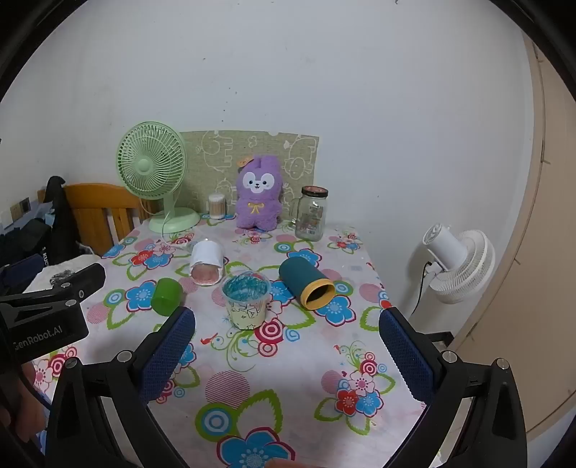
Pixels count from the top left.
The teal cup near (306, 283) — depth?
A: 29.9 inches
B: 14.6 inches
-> B
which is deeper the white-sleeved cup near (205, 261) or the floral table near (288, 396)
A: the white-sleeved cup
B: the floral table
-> A
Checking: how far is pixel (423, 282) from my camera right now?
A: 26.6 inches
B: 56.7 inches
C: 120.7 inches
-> A
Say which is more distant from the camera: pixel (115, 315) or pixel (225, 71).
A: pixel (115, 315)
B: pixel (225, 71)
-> B
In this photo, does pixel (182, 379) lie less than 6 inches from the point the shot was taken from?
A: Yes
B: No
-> B
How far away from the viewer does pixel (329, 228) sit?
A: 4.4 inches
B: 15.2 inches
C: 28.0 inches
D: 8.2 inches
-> C
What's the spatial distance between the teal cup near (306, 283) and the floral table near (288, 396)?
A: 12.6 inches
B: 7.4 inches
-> B
